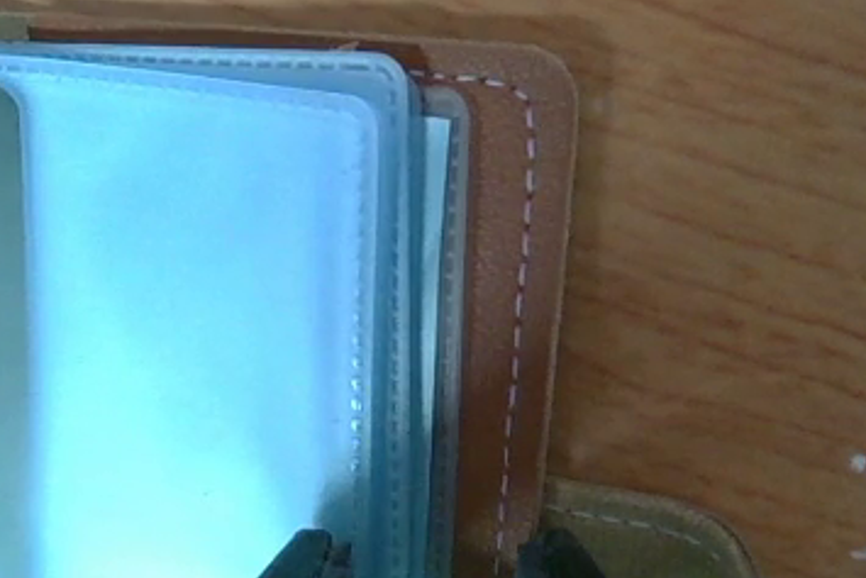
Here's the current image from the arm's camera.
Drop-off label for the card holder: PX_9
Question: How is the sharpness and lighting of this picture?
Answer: The picture is a little soft and grainy, with a bright glare on the plastic sleeves.

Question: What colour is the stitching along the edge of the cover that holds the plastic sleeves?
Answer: The stitching is mostly white or pale.

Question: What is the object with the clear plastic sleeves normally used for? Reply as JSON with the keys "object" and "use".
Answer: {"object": "card holder or wallet", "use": "storing and carrying cards or small papers"}

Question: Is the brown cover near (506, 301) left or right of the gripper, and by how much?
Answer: Roughly 6 millimetres right.

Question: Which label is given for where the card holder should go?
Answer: Label PX_9

